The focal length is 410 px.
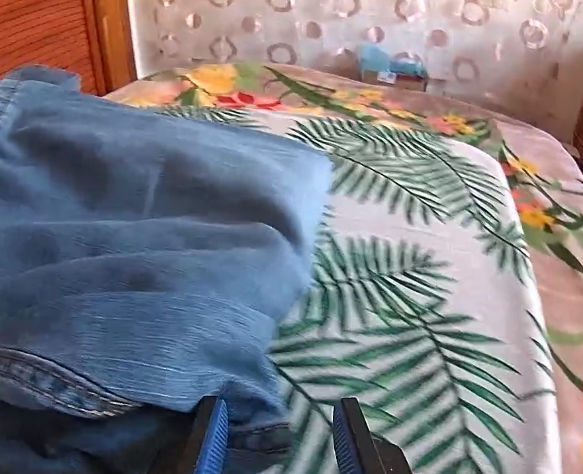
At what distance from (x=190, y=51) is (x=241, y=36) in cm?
31.8

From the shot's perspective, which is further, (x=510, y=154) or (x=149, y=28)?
(x=149, y=28)

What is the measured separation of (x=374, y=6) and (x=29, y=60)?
1.48 m

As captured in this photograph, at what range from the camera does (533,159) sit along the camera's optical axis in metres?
1.05

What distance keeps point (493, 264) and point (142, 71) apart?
2420 millimetres

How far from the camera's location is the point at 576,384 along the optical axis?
1.616 feet

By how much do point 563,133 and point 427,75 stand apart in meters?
0.76

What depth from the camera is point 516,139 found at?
1150 millimetres

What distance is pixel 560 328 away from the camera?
0.58 meters

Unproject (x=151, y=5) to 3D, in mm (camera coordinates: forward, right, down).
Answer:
(1948, -740, -1320)

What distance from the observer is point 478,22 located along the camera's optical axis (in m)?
1.58

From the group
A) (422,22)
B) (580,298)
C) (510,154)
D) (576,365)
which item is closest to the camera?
(576,365)

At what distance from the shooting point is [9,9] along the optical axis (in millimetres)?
805

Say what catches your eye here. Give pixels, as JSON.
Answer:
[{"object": "bed", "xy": [448, 266]}]

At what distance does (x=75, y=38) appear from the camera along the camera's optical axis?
3.603 feet

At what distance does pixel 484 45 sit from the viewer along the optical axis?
5.356 feet

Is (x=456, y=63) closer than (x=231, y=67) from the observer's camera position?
No

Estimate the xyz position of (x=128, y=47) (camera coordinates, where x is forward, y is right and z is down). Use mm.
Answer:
(2097, -918, -1142)
